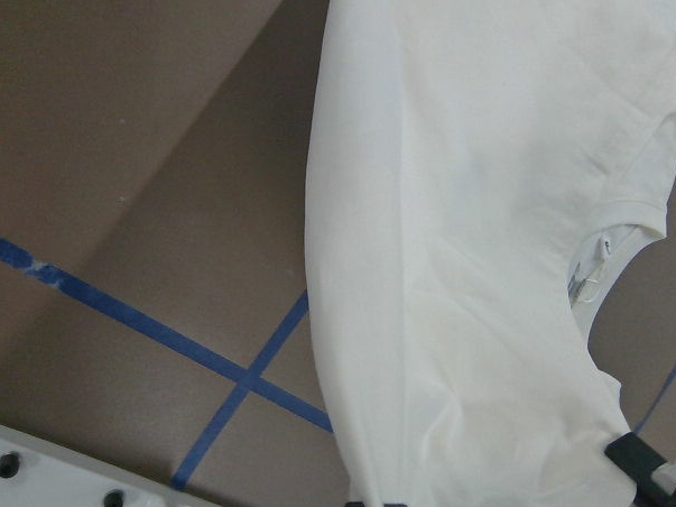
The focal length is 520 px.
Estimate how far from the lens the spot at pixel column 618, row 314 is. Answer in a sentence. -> The distance from the camera to the spot at pixel column 618, row 314 is 18.5in.
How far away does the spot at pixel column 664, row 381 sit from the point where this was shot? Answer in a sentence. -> In this image, the depth of the spot at pixel column 664, row 381 is roughly 20.6in.
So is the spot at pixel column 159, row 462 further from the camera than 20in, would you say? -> no
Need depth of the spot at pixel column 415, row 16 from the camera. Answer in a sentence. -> Relative to the camera, the spot at pixel column 415, row 16 sits at a depth of 12.4in.
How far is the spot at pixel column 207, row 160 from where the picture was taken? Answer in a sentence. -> From the lens, the spot at pixel column 207, row 160 is about 11.4in away.
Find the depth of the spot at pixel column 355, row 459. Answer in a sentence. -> The spot at pixel column 355, row 459 has a depth from the camera of 6.7in.
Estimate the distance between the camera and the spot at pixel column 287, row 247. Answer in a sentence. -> Relative to the camera, the spot at pixel column 287, row 247 sits at a depth of 12.6in.
